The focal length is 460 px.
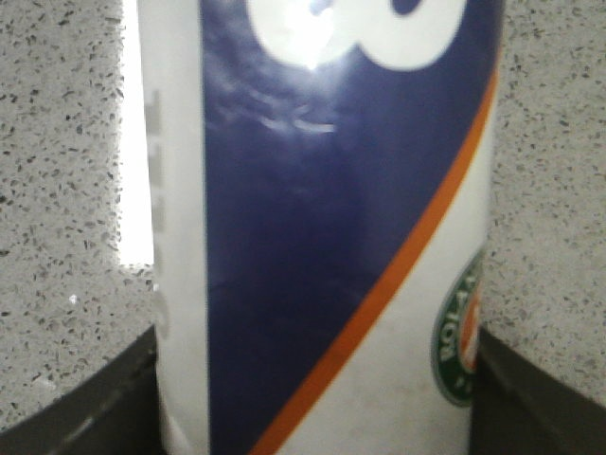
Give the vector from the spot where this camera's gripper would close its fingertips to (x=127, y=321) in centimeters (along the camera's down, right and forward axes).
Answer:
(0.2, -5.9, 3.3)

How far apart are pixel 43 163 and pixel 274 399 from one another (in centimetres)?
11.1

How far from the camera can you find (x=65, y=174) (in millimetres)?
146

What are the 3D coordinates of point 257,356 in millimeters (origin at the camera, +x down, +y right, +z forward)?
(24, -9, 80)

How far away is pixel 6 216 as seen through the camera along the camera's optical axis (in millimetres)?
145

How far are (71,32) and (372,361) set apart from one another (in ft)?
0.436

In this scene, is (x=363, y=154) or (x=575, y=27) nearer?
(x=363, y=154)

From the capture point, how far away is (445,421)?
2.74 inches

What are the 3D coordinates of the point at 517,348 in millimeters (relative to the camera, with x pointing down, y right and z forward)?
(46, 75, 166)

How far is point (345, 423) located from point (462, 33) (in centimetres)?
6.9

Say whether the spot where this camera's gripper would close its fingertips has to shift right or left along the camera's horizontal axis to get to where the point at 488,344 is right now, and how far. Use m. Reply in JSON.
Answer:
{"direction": "right", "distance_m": 0.034}

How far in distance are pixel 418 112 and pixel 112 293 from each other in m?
0.117

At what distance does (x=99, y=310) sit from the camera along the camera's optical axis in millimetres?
149

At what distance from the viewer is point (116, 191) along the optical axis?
0.148 metres

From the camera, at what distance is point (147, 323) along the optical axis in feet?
0.497

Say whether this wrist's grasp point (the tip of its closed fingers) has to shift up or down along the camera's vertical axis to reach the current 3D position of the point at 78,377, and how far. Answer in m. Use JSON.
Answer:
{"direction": "down", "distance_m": 0.019}

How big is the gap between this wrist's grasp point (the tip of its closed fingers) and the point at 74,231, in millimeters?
85

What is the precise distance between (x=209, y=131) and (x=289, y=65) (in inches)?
0.65

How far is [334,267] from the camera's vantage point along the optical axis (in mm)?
77

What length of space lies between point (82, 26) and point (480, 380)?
0.480 feet

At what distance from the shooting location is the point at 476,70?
0.259 feet

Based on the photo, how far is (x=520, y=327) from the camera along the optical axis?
167 mm

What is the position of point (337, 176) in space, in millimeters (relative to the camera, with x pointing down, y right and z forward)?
(-7, 5, 75)

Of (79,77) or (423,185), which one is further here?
(79,77)

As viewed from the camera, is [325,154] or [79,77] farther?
[79,77]
